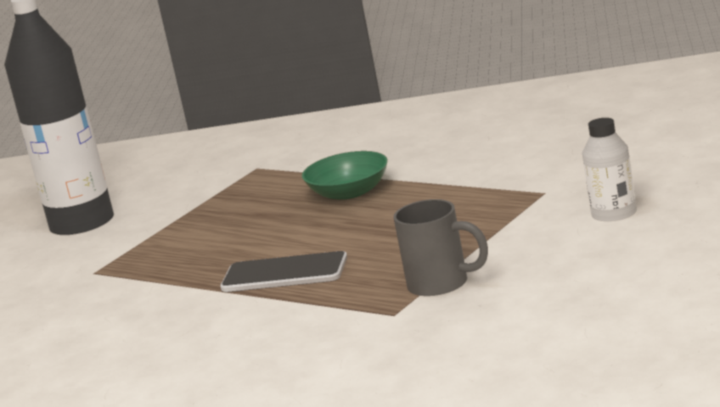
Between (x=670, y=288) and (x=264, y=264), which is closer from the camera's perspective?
(x=670, y=288)

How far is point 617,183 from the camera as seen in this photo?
2080 millimetres

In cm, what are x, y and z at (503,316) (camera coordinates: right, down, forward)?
(15.2, 12.0, 192.2)

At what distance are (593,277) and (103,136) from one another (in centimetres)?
322.7

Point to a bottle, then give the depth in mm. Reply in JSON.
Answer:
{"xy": [56, 125], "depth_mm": 2321}

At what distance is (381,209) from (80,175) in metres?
0.401

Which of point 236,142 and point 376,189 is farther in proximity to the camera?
point 236,142

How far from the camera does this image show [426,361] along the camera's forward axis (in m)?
1.860

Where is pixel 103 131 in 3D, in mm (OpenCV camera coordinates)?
(-715, -200, 5072)

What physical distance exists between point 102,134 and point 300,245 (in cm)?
293.3

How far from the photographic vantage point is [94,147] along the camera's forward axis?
7.778ft

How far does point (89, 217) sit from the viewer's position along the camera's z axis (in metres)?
2.374

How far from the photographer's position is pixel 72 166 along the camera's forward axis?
92.32 inches

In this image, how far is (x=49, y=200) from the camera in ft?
7.768

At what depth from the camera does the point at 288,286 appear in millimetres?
2097

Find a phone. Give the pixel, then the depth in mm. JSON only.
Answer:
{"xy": [284, 271], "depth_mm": 2116}

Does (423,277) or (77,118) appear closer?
(423,277)

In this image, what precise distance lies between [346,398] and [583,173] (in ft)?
1.862

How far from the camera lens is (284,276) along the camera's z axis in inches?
82.77
